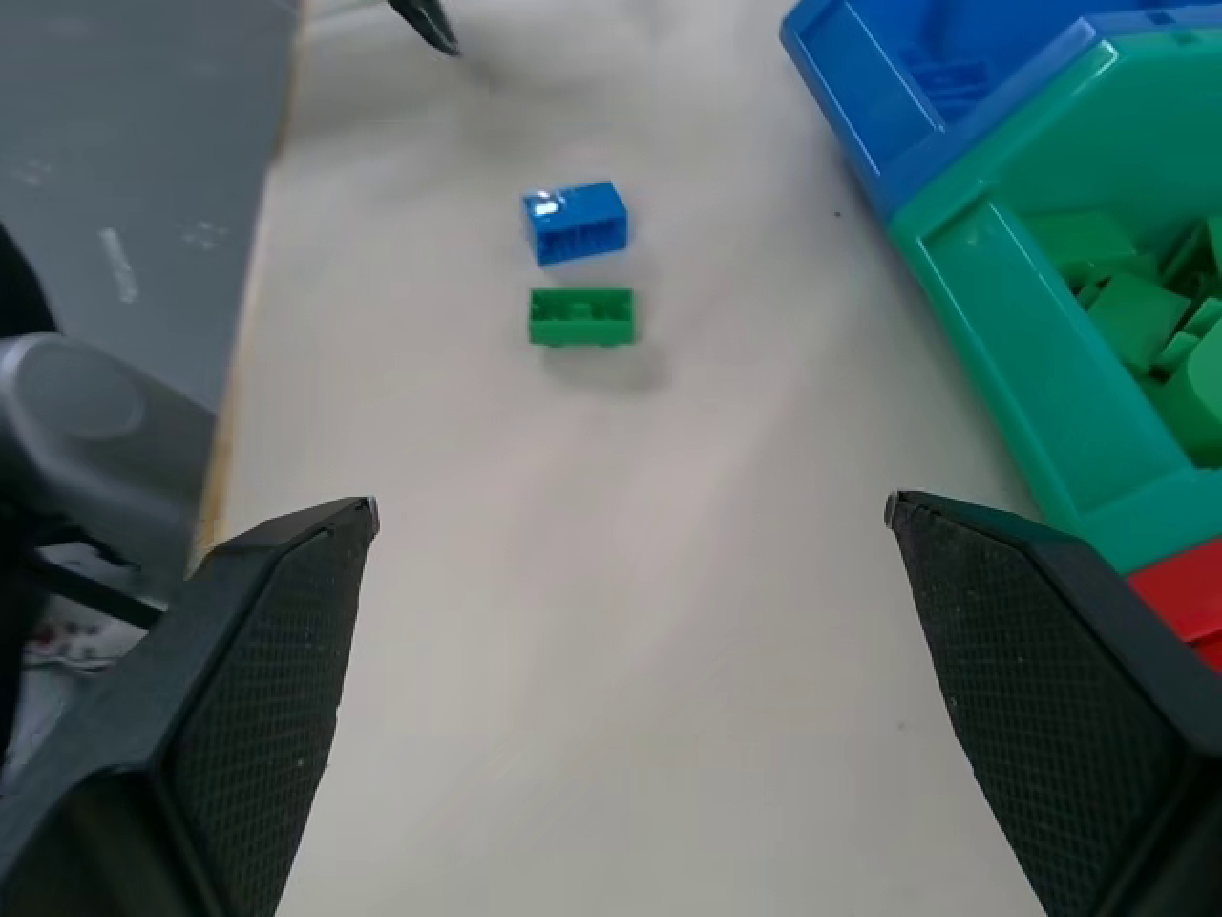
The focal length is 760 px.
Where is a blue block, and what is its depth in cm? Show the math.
Pixel: (575, 220)
Edges: (532, 230), (627, 210)
Span in the image = √((627 − 532)² + (230 − 210)²) = 97 px
Physical span ≈ 3.2 cm
Depth = focal length × physical span / span in the image = 760 × 3.2 / 97 = 25.1 cm
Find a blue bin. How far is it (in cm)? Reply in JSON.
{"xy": [944, 86], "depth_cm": 27.3}
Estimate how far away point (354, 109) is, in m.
0.317
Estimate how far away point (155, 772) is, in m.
0.052
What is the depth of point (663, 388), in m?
0.224
